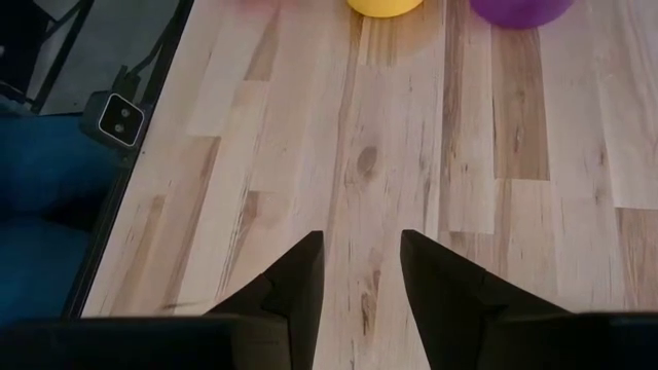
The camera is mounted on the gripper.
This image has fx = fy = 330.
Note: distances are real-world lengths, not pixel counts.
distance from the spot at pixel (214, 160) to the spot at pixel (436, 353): 31.1 centimetres.
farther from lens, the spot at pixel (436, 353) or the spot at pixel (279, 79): The spot at pixel (279, 79).
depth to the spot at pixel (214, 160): 34.3 centimetres.
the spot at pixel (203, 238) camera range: 31.6 centimetres.
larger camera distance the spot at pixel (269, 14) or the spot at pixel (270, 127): The spot at pixel (269, 14).
